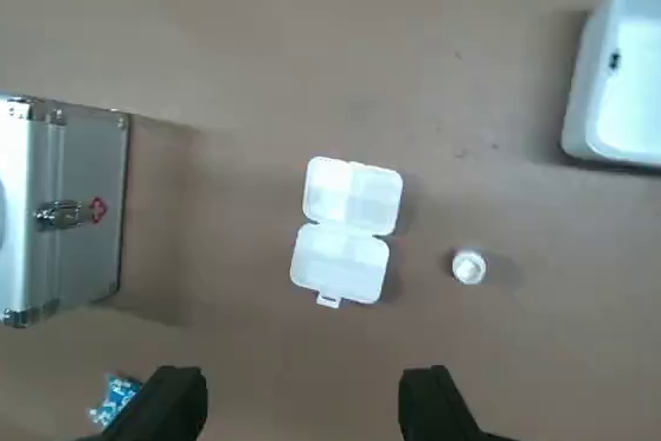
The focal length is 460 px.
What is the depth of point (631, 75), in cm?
44.0
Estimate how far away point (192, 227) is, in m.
0.597
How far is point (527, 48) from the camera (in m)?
0.468
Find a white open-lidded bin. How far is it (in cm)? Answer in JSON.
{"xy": [351, 198], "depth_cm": 51.9}
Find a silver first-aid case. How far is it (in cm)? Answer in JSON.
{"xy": [38, 165], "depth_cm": 47.3}
